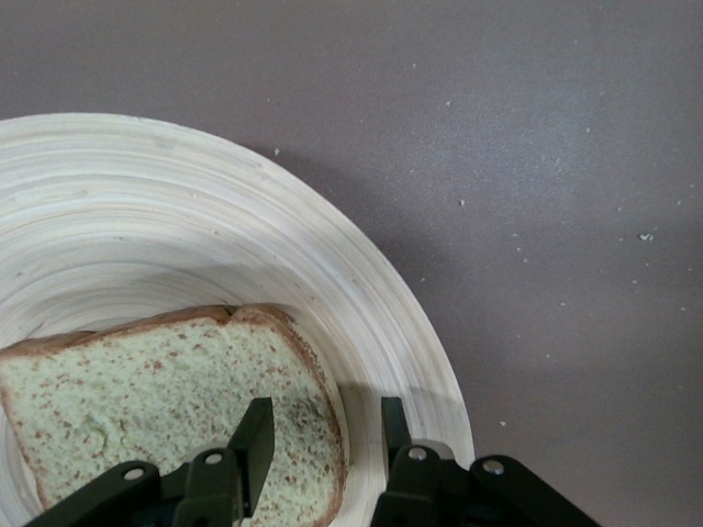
(1) In terms of depth, which comes first from the camera: the surface at x=349, y=339 or the surface at x=250, y=439?
Solution: the surface at x=250, y=439
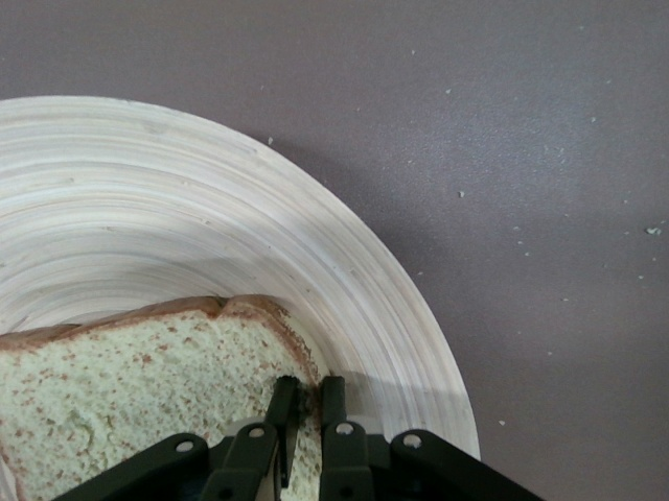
(2) In terms of depth, which comes first from the camera: the surface at x=652, y=346 or the surface at x=414, y=380?
Solution: the surface at x=414, y=380
